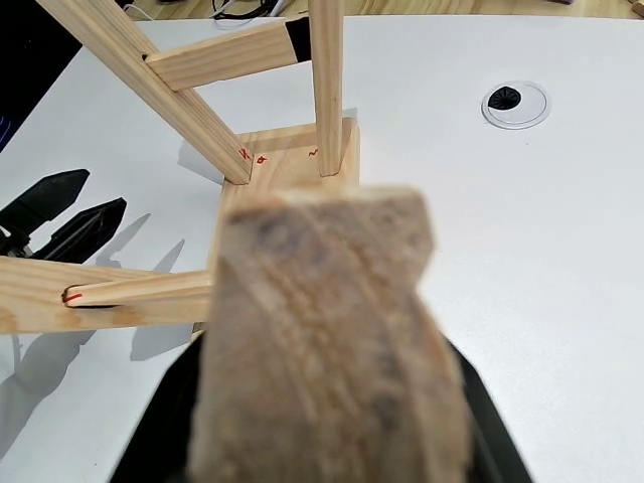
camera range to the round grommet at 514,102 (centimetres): 28.3
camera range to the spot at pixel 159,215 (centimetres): 34.9
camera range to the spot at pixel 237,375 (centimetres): 6.3
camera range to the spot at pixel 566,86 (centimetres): 27.6
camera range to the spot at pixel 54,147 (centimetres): 44.9
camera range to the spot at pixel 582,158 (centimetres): 25.2
